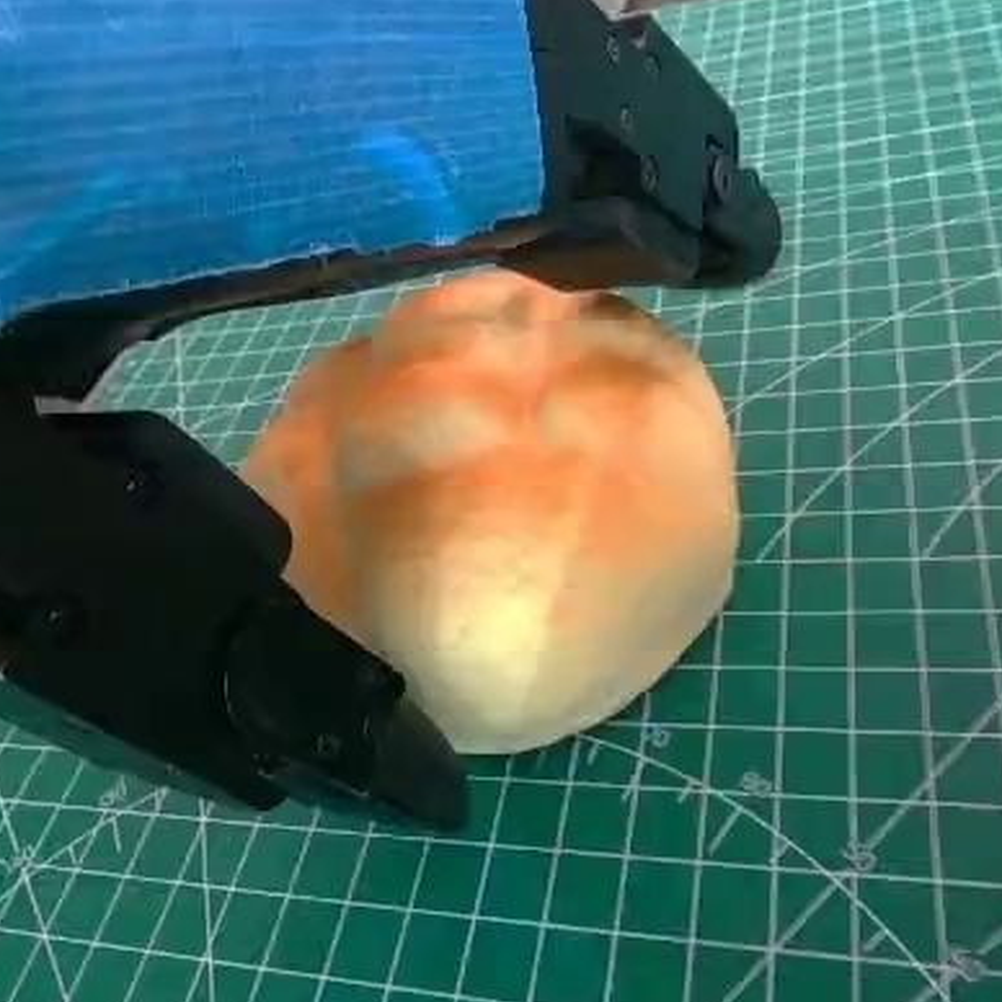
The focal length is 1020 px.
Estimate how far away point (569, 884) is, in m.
0.133
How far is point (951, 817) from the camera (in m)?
0.125
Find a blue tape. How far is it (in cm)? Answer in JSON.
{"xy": [207, 29], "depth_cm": 6.2}
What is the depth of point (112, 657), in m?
0.079
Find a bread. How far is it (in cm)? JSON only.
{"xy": [499, 473], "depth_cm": 13.2}
